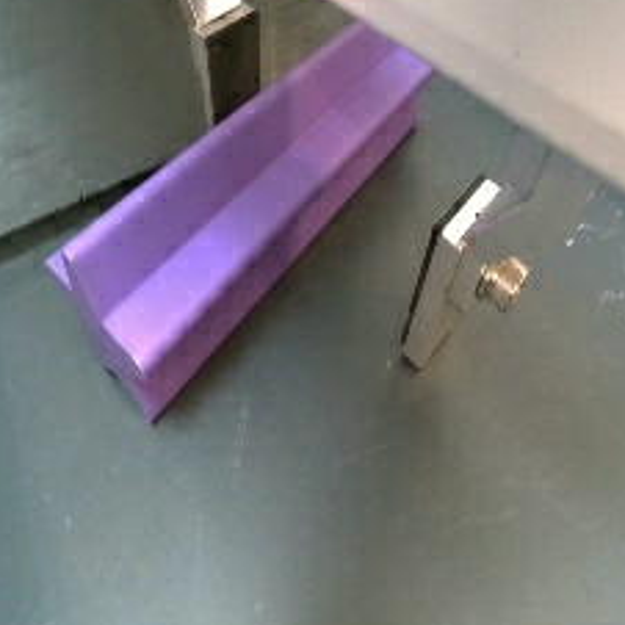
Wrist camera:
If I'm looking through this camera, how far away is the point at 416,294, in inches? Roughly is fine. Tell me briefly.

The point at 416,294 sits 5 in from the camera.

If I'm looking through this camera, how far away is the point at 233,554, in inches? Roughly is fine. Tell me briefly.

The point at 233,554 sits 4 in from the camera.

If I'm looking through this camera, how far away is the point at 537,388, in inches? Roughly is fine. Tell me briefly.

The point at 537,388 sits 5 in from the camera.

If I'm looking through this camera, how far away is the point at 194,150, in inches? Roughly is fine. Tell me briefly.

The point at 194,150 sits 5 in from the camera.

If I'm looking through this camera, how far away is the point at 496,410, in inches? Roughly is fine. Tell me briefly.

The point at 496,410 sits 5 in from the camera.

